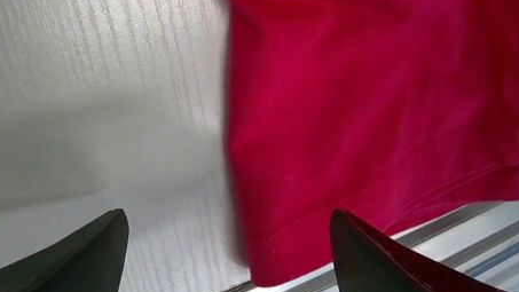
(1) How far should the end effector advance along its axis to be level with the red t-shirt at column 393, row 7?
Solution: Looks like 6.9 cm.
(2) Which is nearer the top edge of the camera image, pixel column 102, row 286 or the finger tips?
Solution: The finger tips are closer to the top edge than pixel column 102, row 286.
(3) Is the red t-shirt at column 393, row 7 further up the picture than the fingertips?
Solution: Yes.
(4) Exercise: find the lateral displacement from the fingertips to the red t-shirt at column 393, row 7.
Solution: Best guess: 6.5 cm right.
